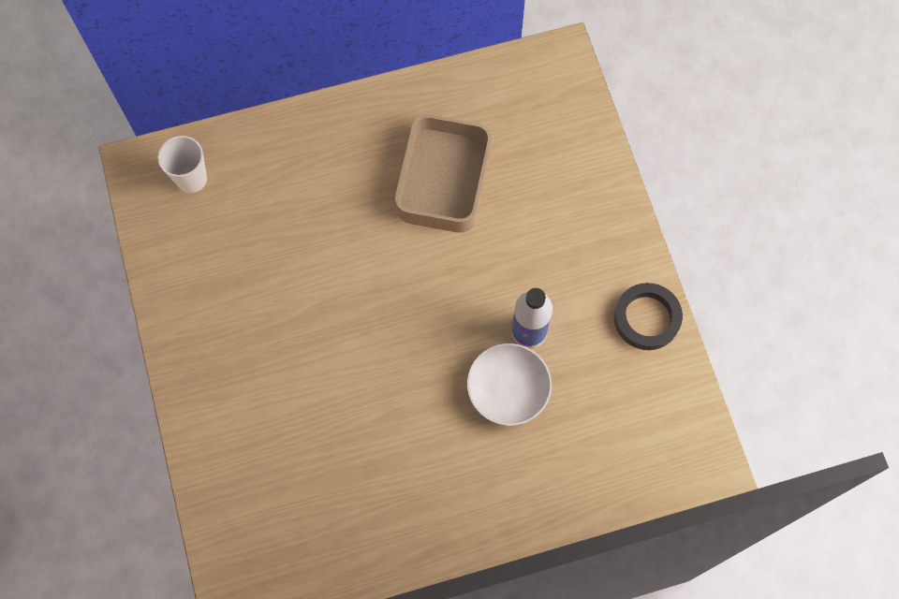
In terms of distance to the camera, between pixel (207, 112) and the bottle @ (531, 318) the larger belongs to pixel (207, 112).
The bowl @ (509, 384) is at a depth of 6.5 ft.
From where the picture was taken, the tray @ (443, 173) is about 6.9 ft away.
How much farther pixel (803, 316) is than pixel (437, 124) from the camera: 2.4 ft.
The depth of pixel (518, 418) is 6.4 ft.
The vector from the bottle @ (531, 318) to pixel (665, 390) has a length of 0.9 ft.
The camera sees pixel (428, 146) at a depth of 6.9 ft.
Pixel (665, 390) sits 6.5 ft from the camera.
